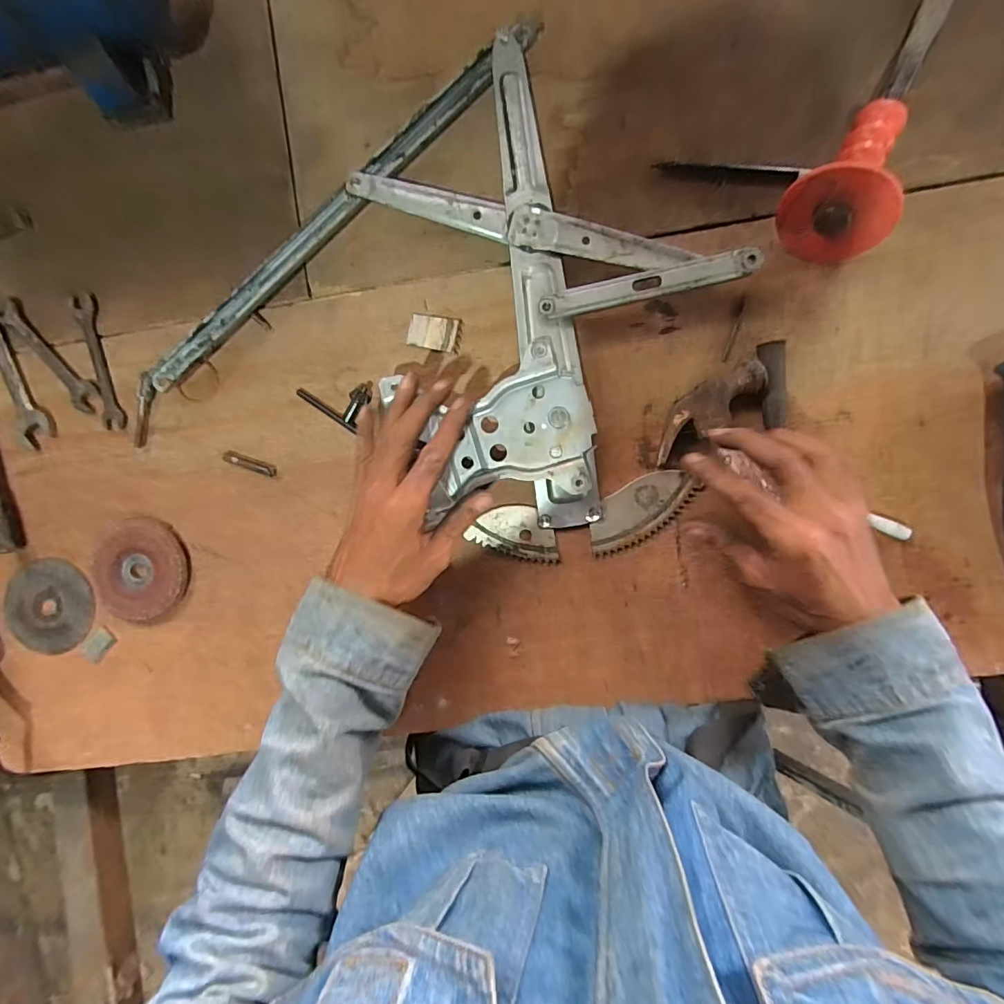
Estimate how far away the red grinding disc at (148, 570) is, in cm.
42.7
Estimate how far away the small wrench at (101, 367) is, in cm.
43.6
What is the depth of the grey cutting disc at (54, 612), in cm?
44.2
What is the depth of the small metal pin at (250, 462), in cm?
42.3
